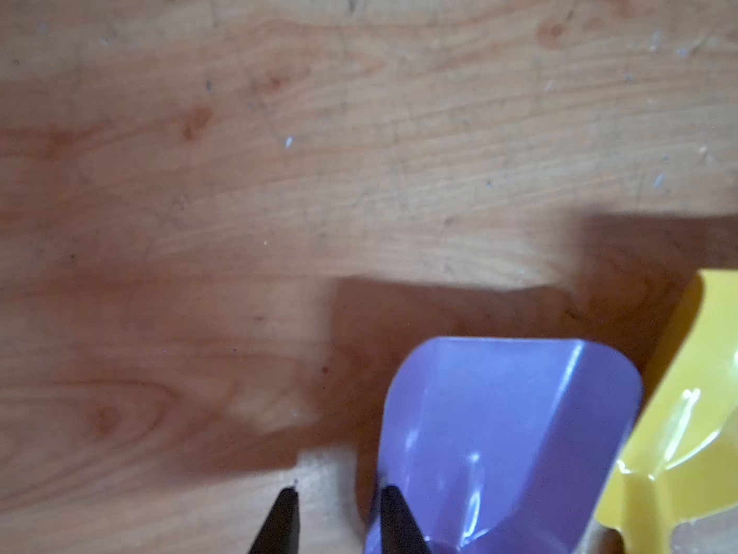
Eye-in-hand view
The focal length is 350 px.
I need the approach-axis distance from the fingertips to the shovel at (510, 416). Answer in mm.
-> 17 mm.
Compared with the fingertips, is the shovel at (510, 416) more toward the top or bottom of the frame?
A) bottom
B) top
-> B)
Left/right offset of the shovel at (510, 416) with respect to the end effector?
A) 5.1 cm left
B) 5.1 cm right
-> B)
